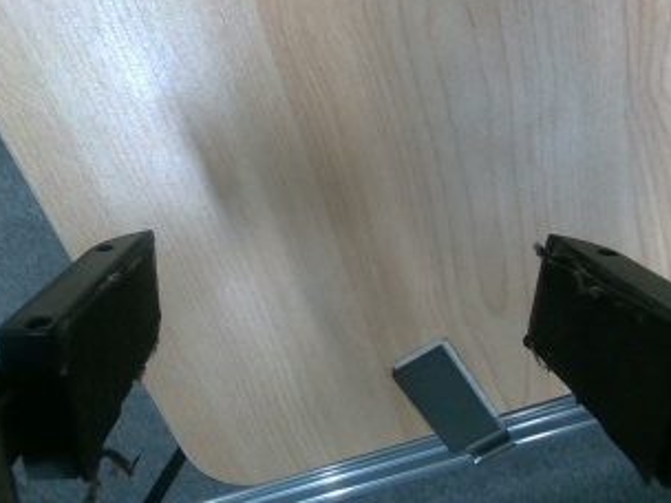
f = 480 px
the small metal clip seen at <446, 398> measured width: 0.02 metres.
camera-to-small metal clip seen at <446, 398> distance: 0.17 metres.
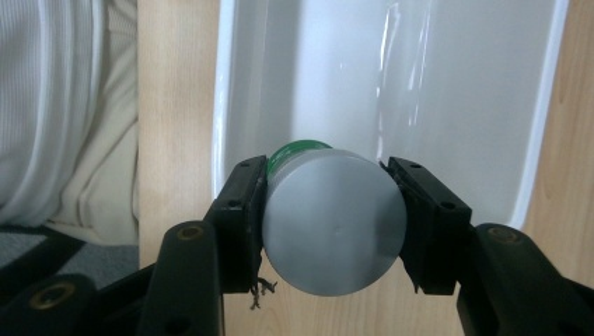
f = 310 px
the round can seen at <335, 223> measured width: 0.04 metres.
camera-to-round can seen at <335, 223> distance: 0.08 metres.
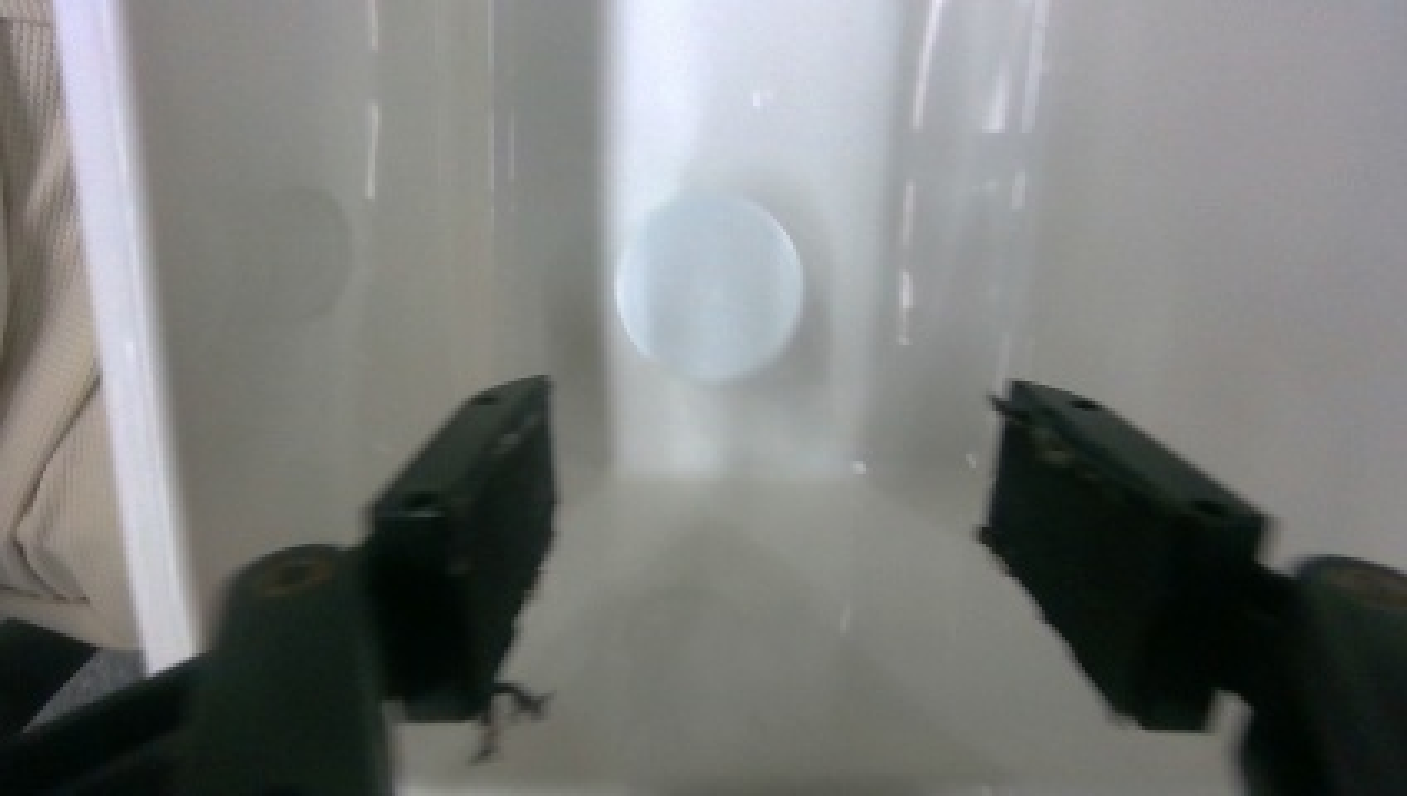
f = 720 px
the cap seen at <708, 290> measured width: 0.06 metres.
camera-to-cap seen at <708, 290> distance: 0.21 metres.
